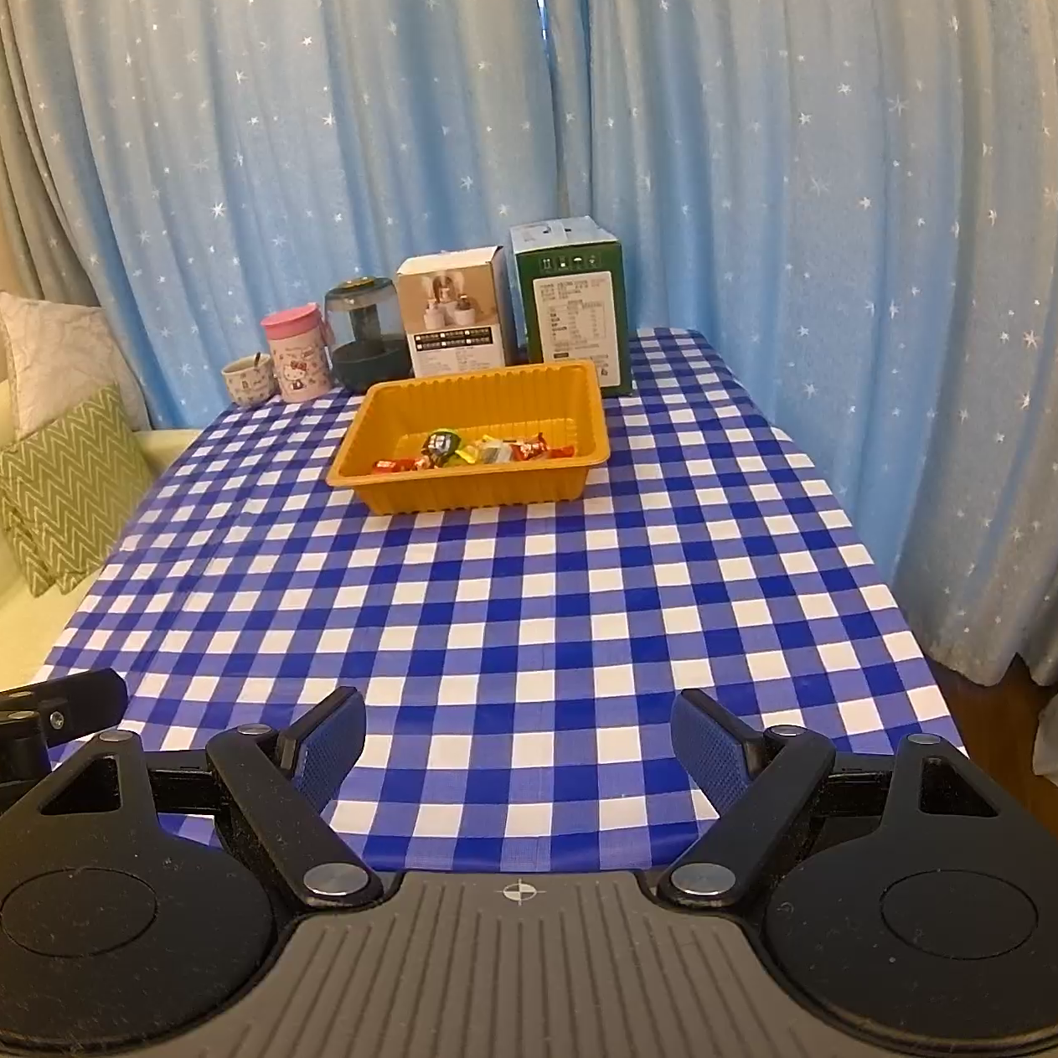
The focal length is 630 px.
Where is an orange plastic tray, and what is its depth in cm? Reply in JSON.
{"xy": [554, 398], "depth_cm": 72.9}
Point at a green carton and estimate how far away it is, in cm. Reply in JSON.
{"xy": [569, 261], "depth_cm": 68.3}
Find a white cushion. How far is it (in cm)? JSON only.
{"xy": [61, 348], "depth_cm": 120.5}
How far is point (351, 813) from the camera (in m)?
0.368
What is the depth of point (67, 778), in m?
0.067
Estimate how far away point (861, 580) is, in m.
0.470
